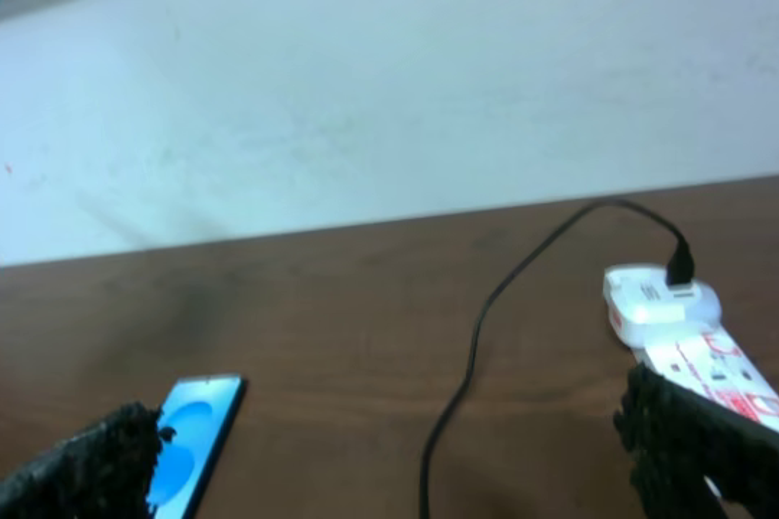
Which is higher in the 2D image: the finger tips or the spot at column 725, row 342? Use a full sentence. The spot at column 725, row 342 is higher in the 2D image.
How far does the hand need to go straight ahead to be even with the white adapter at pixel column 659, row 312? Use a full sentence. To be level with the white adapter at pixel column 659, row 312, the gripper must still advance 21.8 centimeters.
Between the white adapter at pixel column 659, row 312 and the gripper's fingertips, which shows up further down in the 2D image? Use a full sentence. The gripper's fingertips are further down in the 2D image.
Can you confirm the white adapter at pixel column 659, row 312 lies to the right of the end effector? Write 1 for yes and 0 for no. 1
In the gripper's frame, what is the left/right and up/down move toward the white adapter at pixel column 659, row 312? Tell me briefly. It's 20.8 centimeters right and 10.4 centimeters down.
